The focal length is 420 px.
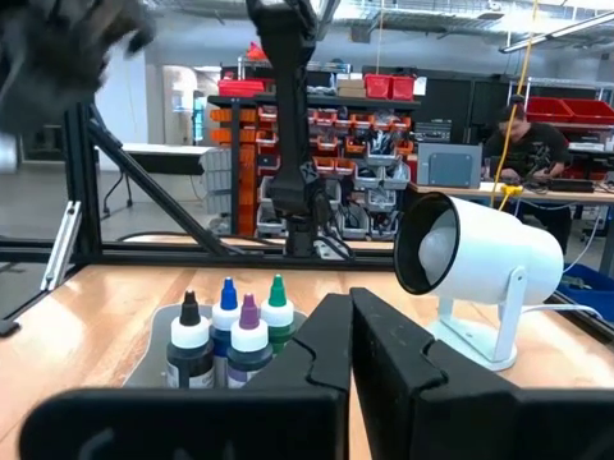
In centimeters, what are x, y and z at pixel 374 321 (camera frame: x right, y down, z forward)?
(1.4, 1.9, 8.4)

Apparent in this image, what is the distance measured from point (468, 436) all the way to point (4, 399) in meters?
0.448

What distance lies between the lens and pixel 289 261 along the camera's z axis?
71.4 centimetres

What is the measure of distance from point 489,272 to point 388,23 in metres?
4.866

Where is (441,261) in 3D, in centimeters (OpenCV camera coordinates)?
(14.1, 3.3, 43.2)

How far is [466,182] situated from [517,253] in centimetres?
197.2

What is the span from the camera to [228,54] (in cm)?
465.3

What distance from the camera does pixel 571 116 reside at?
11.602 ft

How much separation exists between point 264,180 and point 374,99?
0.785 meters

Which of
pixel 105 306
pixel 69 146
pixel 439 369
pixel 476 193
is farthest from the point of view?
pixel 476 193

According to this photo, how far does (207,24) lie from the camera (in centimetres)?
459.6

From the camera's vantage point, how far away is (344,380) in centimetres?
6.1

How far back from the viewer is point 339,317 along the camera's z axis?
85mm

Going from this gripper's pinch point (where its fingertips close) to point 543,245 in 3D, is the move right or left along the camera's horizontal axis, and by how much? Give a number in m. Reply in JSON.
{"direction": "right", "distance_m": 0.233}

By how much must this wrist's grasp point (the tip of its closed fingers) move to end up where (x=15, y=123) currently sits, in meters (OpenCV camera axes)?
(-0.203, -0.089, 0.164)

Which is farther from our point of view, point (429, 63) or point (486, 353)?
point (429, 63)

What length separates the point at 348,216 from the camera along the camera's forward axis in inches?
92.85

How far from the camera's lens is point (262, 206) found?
2.441m

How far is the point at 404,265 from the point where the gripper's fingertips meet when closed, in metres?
0.375

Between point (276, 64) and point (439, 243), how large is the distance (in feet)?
1.184

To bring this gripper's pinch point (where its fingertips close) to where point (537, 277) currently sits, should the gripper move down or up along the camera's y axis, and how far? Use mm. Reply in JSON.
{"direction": "down", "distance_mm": 30}

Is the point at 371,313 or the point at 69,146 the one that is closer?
the point at 371,313

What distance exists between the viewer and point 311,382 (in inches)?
2.34

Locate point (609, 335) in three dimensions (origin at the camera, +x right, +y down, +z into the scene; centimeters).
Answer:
(37.3, 13.0, 50.3)

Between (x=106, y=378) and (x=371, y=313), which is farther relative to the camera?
(x=106, y=378)

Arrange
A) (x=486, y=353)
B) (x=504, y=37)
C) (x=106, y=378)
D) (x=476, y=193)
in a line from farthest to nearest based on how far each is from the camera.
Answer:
(x=504, y=37) > (x=476, y=193) > (x=486, y=353) > (x=106, y=378)

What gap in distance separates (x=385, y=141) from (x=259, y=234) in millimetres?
893
